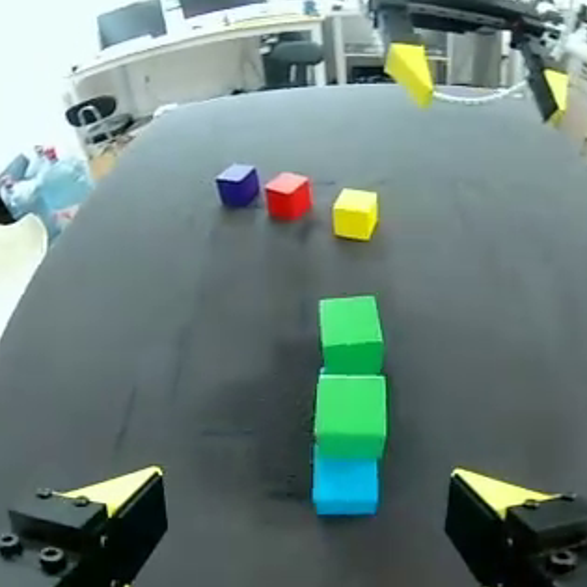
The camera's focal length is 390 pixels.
- If y counts upward from the bottom of the image, does max(y of the green cube located at (351, 403), y of the purple cube located at (239, 179)) equal the y of the green cube located at (351, 403)?
= no
- Does a tool sliding straight from the purple cube located at (239, 179) to the green cube located at (351, 403) move toward the image's left edge?
= no
- In this photo, which edge of the purple cube located at (239, 179) faces toward the green cube located at (351, 403): left or right?
= right
- Were the photo printed and hung upside down on a wall, which of the green cube located at (351, 403) or the yellow cube located at (354, 211) would be seen nearer the floor?
= the yellow cube
- If they were matching objects, which would take up fewer pixels in this wrist-camera shot, the green cube located at (351, 403) or the yellow cube located at (354, 211)?
= the yellow cube
